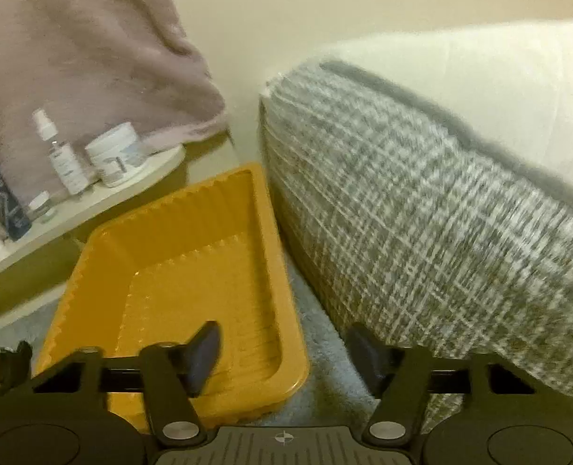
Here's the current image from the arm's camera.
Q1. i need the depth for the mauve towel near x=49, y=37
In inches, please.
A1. 11.9 in from the camera.

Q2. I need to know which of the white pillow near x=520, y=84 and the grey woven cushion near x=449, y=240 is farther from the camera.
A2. The white pillow is further away.

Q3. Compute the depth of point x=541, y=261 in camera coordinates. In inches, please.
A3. Depth: 4.7 in.

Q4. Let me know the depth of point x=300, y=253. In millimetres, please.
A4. The depth is 289 mm.

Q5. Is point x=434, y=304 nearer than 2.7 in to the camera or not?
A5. no

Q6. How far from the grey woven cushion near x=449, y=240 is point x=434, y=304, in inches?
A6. Straight line: 1.3 in.

